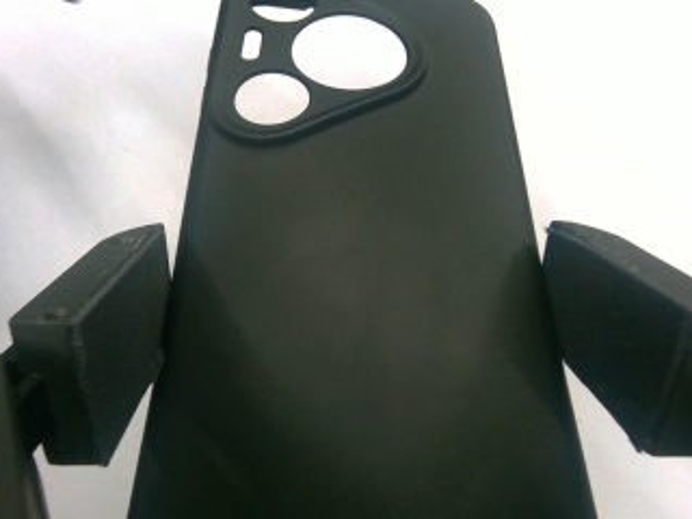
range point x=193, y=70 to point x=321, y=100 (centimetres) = 18.0
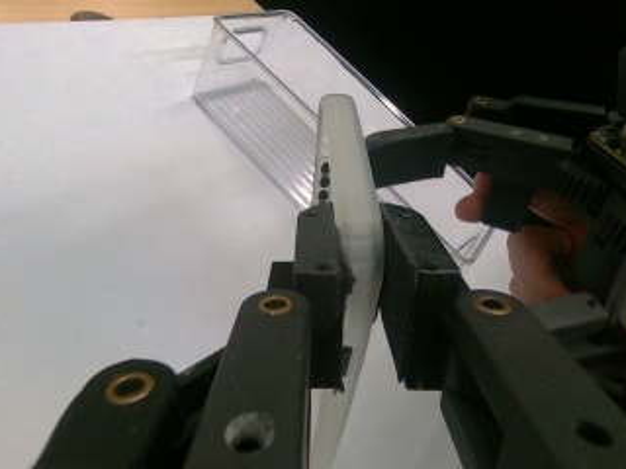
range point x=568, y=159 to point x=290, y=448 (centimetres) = 16.5
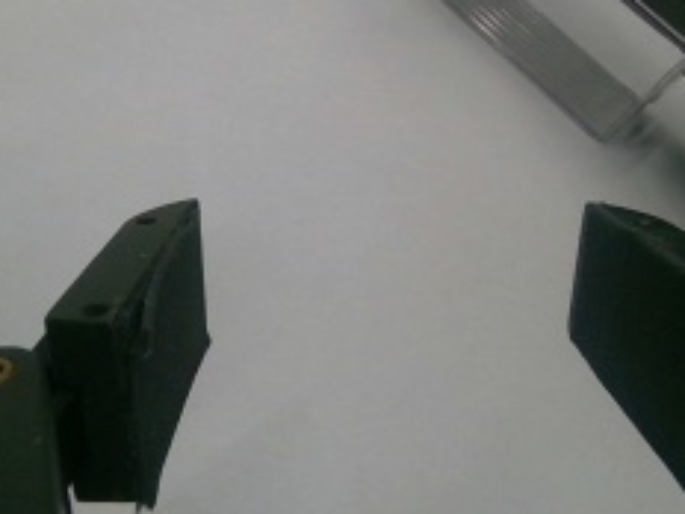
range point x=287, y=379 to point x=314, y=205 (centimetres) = 7.7
